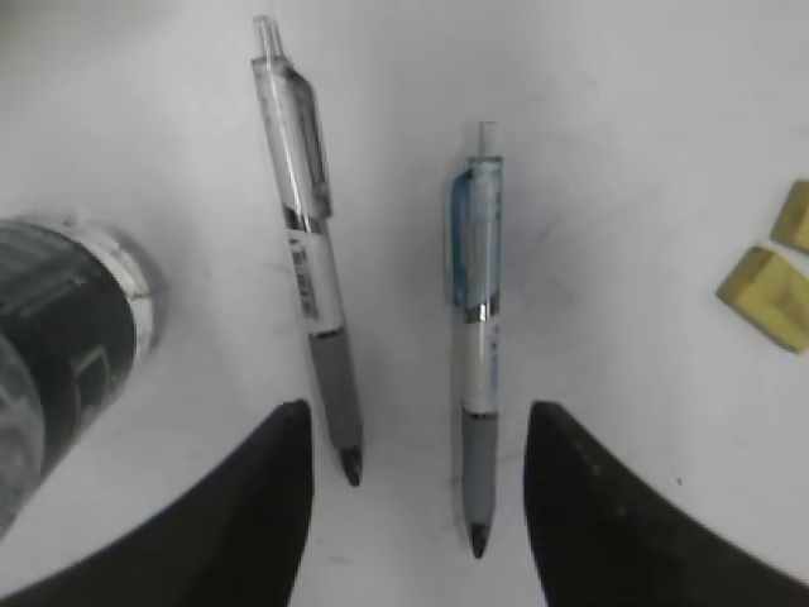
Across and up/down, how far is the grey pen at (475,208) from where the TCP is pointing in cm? 1.9 right and 2.4 up
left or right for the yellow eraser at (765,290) right
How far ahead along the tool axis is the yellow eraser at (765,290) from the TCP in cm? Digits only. 9.0
